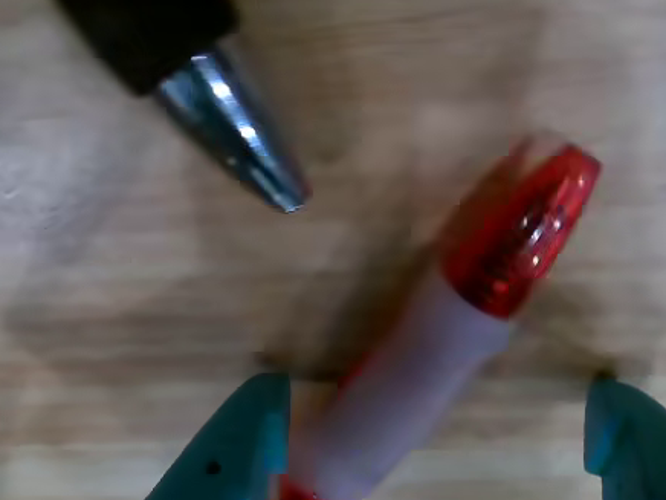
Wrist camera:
Q1. So how far away from us is pixel [426, 375] in this picture? Reply in plain English.
A1. That's 11.0 cm.

Q2. How much distance separates the camera from pixel [347, 332]? Reply in plain English.
A2. It's roughly 12.2 cm from the lens.

Q3. At which pixel can you see a silver point, and how far away, in cm?
A3. [229, 123], 9.8 cm

